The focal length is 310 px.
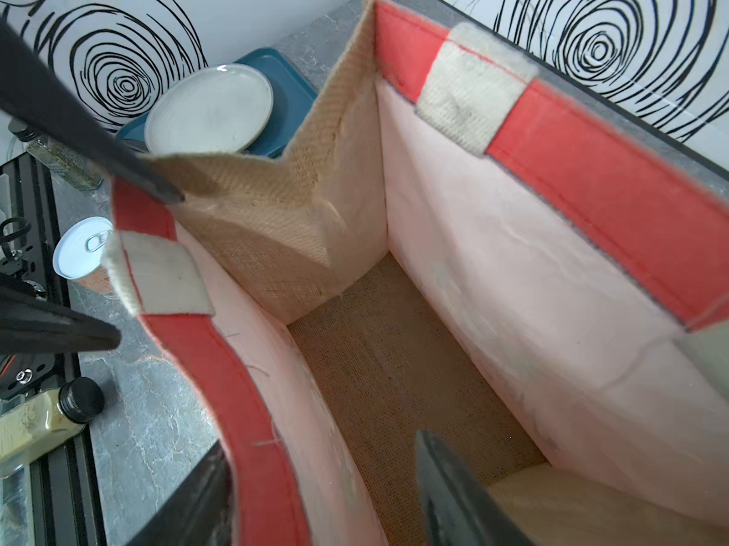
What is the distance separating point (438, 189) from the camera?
0.597ft

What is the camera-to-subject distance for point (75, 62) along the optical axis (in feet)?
1.433

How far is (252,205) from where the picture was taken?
0.162 m

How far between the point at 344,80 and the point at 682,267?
14.7 centimetres

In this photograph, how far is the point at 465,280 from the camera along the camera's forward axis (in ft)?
0.713

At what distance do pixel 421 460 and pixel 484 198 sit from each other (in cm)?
11.6

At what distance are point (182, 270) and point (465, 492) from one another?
0.397ft

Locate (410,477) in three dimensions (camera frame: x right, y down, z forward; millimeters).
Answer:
(38, 164, 270)

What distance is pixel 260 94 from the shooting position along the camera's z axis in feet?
1.477

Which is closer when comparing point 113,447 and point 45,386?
point 113,447

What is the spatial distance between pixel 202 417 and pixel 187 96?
1.493 feet

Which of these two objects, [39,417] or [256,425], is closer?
[256,425]

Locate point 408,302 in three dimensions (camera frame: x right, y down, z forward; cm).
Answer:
(4.4, 2.9, 33.0)

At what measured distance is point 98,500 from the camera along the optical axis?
0.271m

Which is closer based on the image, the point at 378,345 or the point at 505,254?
the point at 505,254

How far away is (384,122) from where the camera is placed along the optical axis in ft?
0.615

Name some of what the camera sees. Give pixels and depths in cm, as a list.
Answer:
- red-rimmed jute bag (516, 283): 17.4 cm

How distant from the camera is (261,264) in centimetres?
21.4
